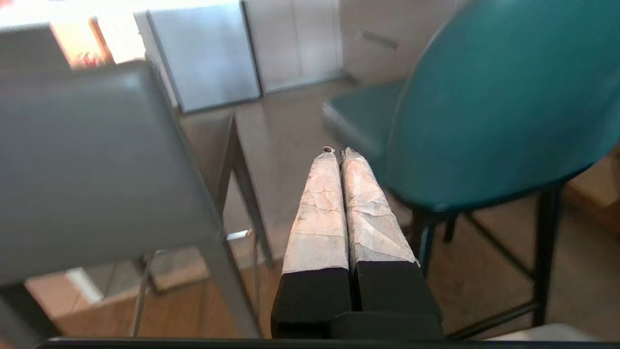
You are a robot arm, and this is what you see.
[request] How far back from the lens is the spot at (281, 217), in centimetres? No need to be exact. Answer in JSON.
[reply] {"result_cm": 130}
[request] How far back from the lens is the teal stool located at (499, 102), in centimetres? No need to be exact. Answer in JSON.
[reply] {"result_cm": 32}
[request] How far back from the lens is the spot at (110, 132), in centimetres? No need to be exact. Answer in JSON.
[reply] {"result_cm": 34}
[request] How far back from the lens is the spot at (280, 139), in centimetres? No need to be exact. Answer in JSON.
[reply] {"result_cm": 189}
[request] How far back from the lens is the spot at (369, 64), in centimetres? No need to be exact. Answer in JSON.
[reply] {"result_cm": 209}
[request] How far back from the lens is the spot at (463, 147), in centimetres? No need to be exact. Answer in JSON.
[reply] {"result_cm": 36}
